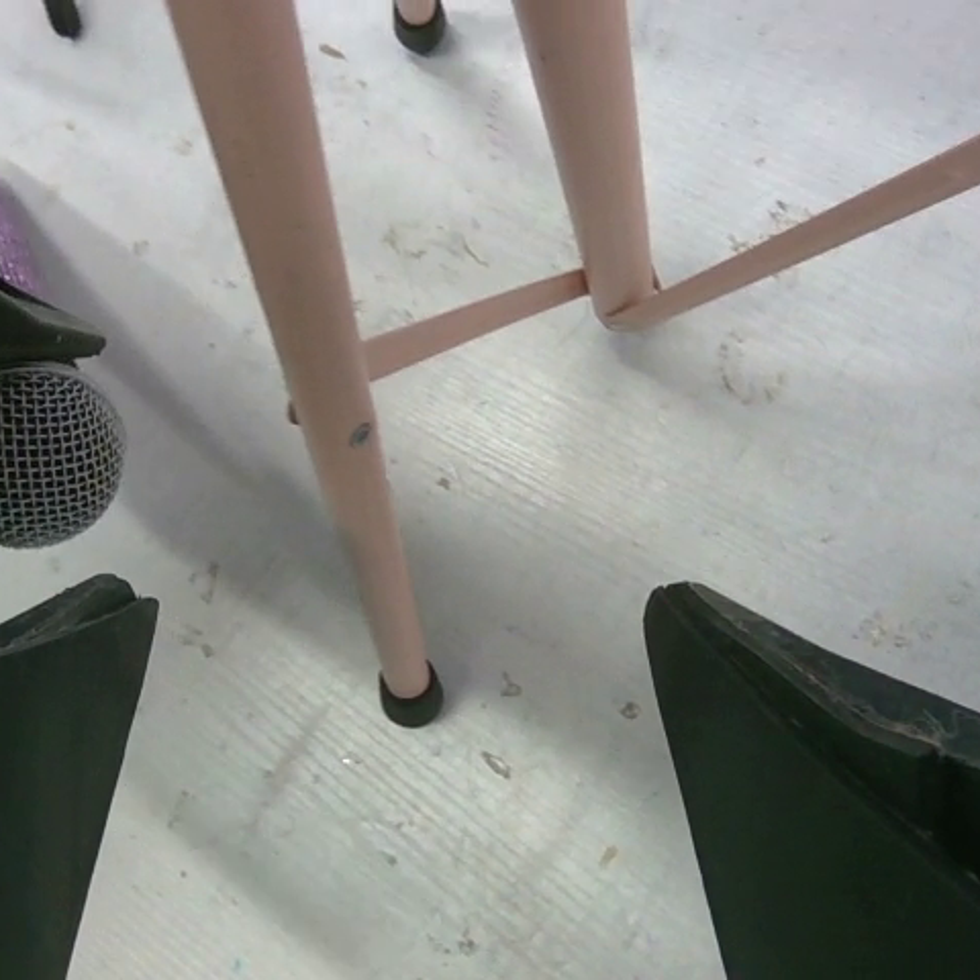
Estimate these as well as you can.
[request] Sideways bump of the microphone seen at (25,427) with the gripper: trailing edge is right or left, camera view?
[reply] Right.
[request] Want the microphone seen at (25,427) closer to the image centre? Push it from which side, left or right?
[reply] Left.
